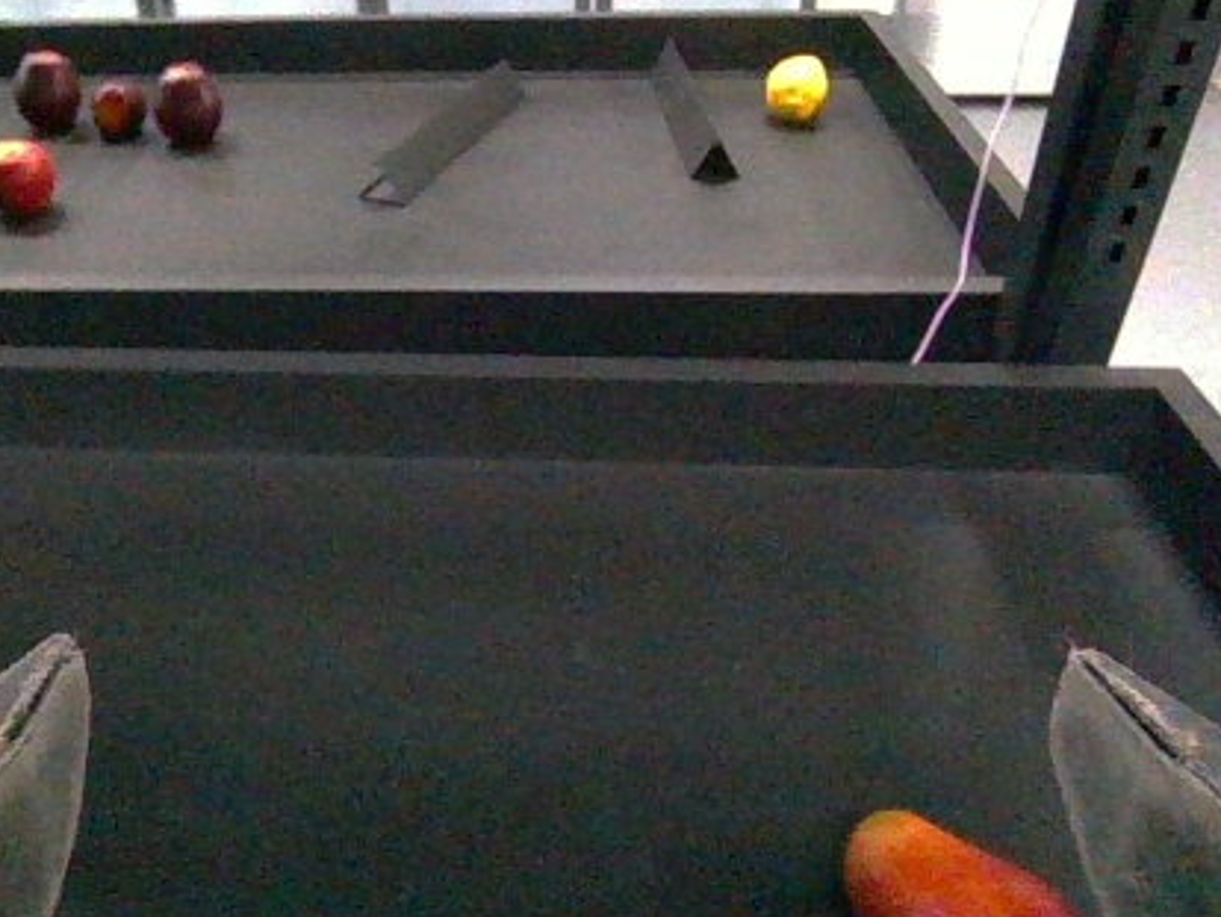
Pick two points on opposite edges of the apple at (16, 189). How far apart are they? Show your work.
Actual size ≈ 7.7 cm
Opposite edges: (16, 140), (16, 216)
Apparent size = 216 - 140 = 76 px
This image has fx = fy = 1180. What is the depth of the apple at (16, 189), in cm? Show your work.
Distance from the camera = focal length * actual size / apparent size = 1180 * 7.7 / 76 = 119.6 cm
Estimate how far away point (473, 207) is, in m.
1.139
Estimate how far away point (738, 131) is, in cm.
128.7
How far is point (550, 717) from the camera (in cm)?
62.6
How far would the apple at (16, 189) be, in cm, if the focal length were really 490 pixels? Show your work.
Distance from the camera = focal length * actual size / apparent size = 490 * 7.7 / 76 = 49.6 cm
